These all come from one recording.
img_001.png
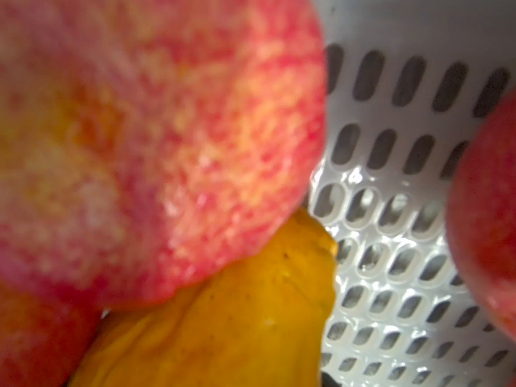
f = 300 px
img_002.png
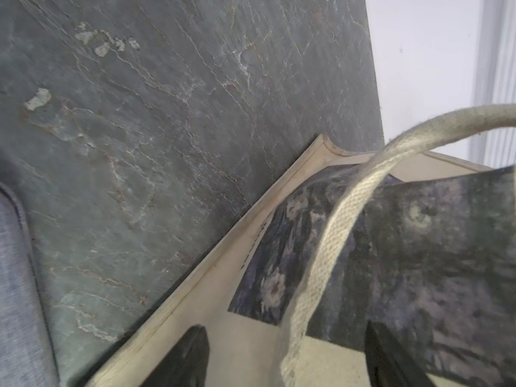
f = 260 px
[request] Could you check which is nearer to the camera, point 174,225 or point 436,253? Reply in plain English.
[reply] Comparing point 174,225 and point 436,253, the smaller distance from the camera belongs to point 436,253.
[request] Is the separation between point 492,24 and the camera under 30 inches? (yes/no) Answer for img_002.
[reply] Yes.
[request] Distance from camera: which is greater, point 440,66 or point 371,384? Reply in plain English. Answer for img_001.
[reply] Of the pair point 440,66 and point 371,384, the one farther out is point 371,384.
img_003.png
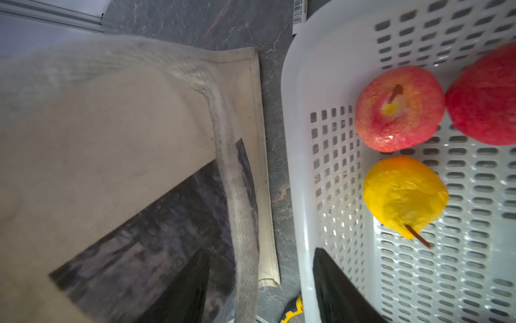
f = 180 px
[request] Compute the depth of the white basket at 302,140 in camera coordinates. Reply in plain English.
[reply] From where the picture was taken, the white basket at 302,140 is about 4.8 inches away.
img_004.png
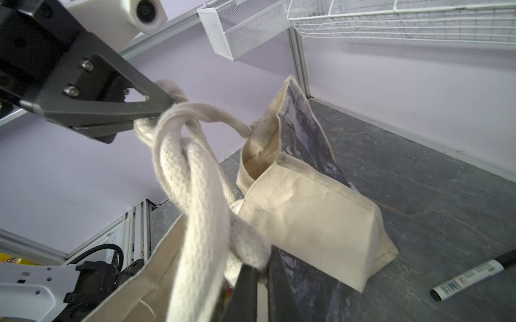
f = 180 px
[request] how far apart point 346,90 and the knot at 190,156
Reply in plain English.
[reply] The actual distance between point 346,90 and the knot at 190,156 is close to 24.3 inches.
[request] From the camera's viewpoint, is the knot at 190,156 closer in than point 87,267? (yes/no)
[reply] Yes.
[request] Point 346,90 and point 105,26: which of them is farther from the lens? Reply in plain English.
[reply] Between point 346,90 and point 105,26, the object deeper in the scene is point 346,90.
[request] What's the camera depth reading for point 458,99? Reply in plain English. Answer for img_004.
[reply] The range from the camera to point 458,99 is 14.3 inches.
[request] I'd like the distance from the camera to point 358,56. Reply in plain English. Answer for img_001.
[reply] The distance from the camera to point 358,56 comes out to 3.1 inches.
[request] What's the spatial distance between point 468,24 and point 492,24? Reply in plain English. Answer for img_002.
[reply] Straight-line distance, point 468,24 to point 492,24: 1.3 inches.
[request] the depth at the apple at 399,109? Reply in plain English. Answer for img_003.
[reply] Judging by eye, the apple at 399,109 is 4.9 inches from the camera.
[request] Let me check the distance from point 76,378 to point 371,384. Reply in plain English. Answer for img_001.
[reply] The segment joining point 76,378 and point 371,384 has a length of 4.6 inches.
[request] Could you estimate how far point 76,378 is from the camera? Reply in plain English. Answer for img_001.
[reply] The depth of point 76,378 is 2.3 inches.
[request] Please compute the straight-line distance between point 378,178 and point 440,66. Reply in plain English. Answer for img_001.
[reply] The distance separating point 378,178 and point 440,66 is roughly 1.1 inches.
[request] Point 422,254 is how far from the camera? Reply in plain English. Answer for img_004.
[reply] In camera coordinates, point 422,254 has a depth of 11.9 inches.
